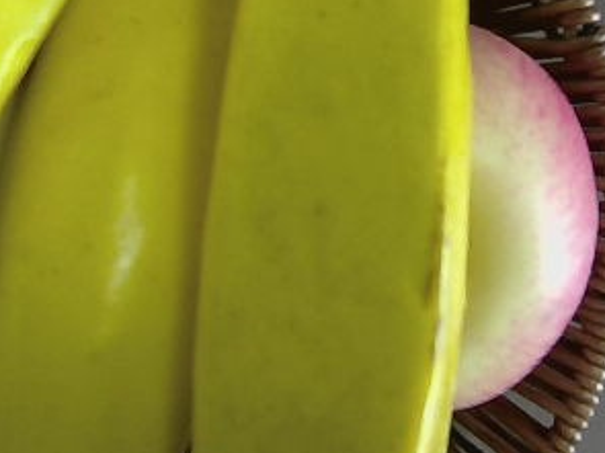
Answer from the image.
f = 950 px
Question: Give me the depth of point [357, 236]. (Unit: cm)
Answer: Close to 11.6 cm.

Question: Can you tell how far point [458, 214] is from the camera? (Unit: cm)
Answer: The depth is 11.6 cm.

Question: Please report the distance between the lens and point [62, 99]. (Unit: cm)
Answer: Approximately 14.1 cm.

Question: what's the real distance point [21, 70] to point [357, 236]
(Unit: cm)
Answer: Looks like 5.6 cm.

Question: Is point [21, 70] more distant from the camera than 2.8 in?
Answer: yes

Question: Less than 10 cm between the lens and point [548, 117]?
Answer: no

